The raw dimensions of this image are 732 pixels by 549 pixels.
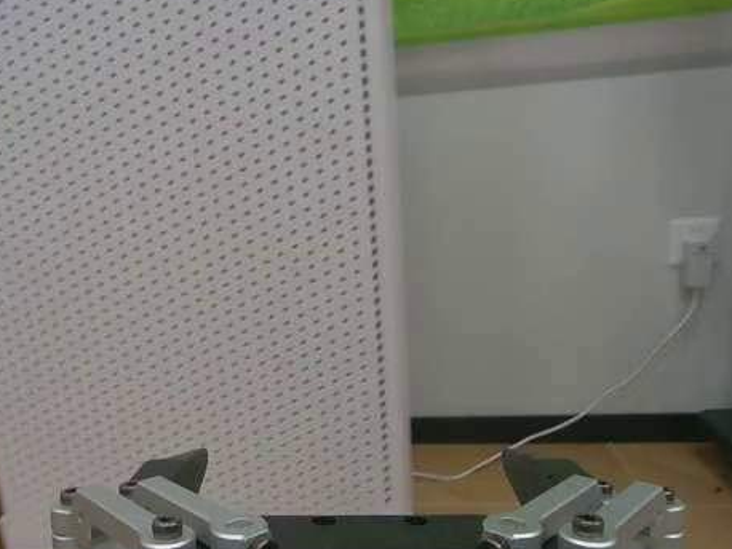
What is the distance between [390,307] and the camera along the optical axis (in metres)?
0.710

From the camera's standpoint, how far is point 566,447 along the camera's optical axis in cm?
121.9

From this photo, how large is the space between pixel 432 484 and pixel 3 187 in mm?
835

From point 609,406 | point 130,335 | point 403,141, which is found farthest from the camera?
point 609,406

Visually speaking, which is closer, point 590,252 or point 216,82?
point 216,82

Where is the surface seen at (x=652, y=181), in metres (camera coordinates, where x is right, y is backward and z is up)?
(0.509, -1.162, 0.165)

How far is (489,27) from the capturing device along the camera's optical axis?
1136 millimetres

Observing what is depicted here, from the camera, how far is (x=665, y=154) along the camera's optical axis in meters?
1.152

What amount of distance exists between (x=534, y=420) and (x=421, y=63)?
2.350 feet

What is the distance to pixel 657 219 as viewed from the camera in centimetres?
117.3

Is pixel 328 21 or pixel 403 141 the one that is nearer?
pixel 328 21

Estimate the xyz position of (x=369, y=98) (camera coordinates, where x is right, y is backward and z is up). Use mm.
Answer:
(3, -669, 183)

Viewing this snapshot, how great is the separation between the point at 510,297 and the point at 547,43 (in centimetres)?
45.4

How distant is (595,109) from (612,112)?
0.101ft

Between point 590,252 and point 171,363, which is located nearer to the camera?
point 171,363

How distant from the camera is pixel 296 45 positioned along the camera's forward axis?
660 millimetres

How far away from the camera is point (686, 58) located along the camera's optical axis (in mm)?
1122

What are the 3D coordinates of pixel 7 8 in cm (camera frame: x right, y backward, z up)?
(-39.0, -67.2, 29.0)

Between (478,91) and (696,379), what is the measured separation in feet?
2.230

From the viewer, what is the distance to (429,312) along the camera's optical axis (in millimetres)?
1238

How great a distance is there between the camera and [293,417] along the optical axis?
73.0 cm

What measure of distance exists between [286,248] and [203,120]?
16.4 centimetres

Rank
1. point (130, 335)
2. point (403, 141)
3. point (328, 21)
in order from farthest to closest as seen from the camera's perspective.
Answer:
point (403, 141) > point (130, 335) > point (328, 21)
